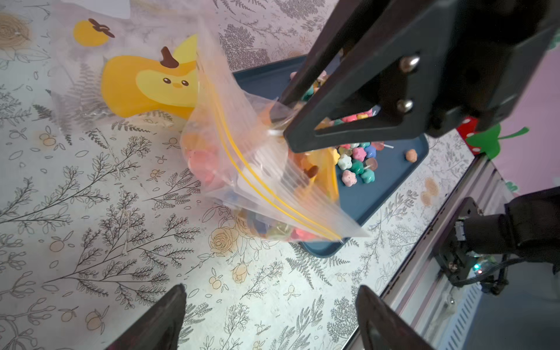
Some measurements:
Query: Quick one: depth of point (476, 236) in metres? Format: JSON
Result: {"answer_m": 0.339}
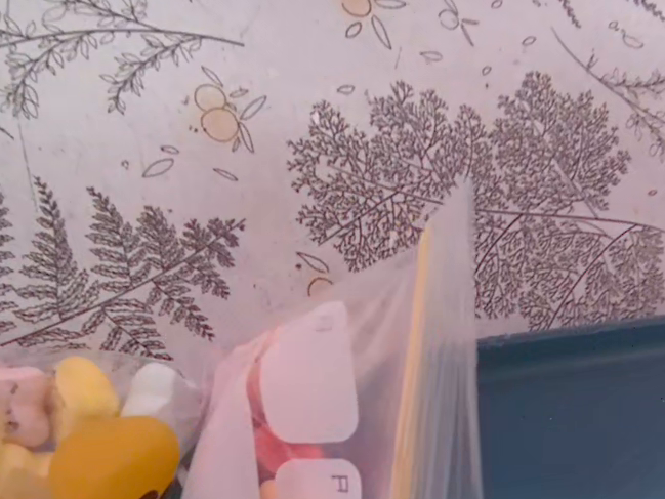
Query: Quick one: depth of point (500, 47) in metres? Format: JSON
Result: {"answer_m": 0.244}
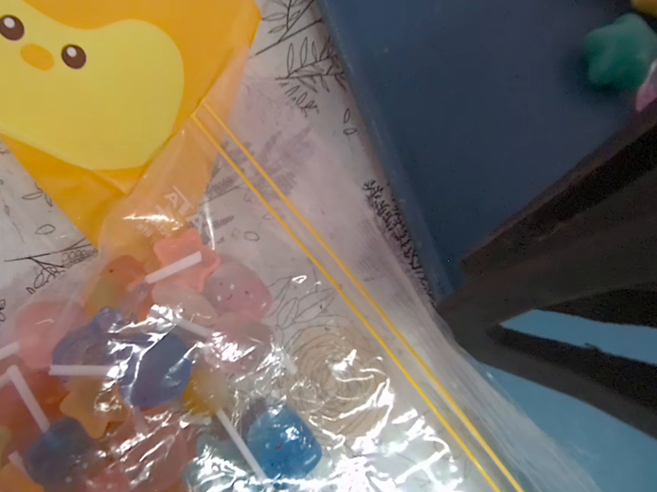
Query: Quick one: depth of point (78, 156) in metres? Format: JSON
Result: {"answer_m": 0.144}
